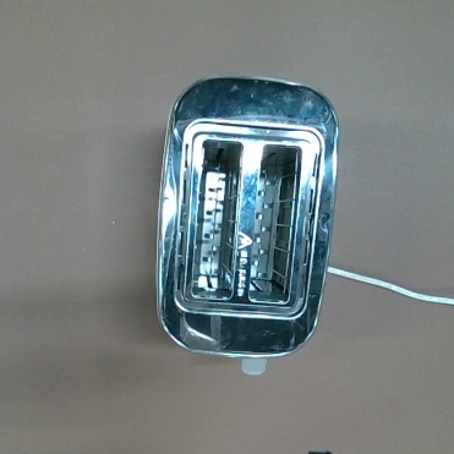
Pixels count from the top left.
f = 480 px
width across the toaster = 0.15 m
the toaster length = 0.24 m
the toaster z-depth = 0.42 m
